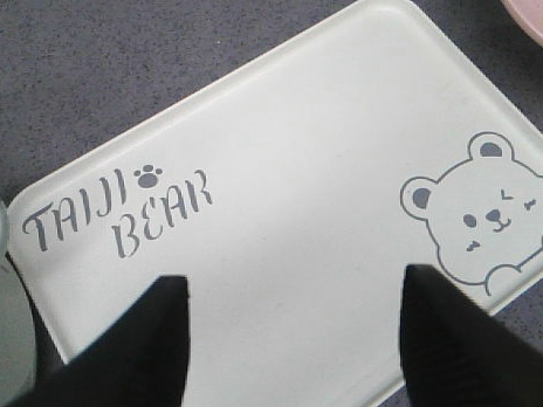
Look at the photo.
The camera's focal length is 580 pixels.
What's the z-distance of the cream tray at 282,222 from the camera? Around 42.2 centimetres.
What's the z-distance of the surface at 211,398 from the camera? Around 38.4 centimetres.
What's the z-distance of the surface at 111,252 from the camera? Around 42.0 centimetres.
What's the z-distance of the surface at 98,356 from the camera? Around 8.6 centimetres.
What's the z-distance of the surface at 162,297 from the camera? Around 10.2 centimetres.
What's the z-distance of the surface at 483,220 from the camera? Around 42.3 centimetres.
